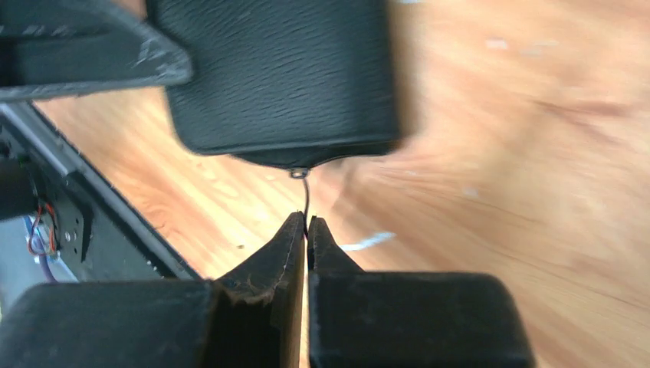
> Checking: how far is the spot at pixel (x=628, y=38) from my camera right now?
9.7 centimetres, roughly.
> Checking: how far is the spot at pixel (x=102, y=22) from my camera right now?
13.7 centimetres, roughly.
> Checking: how far is the spot at pixel (x=438, y=96) from my camera right now?
12.8 centimetres, roughly.
